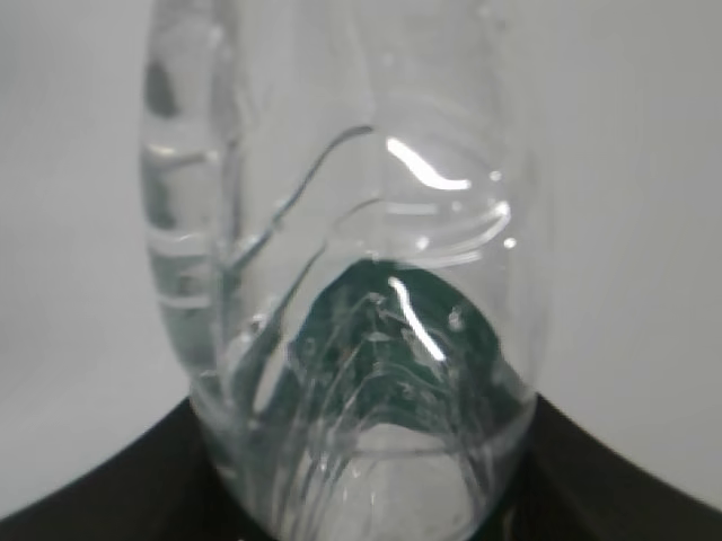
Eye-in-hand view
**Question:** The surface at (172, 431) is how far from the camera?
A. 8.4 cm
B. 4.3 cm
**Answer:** A

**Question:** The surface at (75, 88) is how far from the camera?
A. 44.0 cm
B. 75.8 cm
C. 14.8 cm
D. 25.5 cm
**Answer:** D

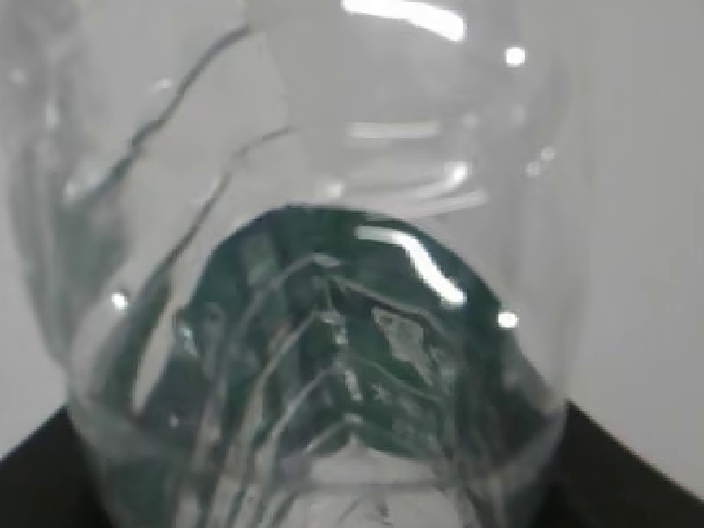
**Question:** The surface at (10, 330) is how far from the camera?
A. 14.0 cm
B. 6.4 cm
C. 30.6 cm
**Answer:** C

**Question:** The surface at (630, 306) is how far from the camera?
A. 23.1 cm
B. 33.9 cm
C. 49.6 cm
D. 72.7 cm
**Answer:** B

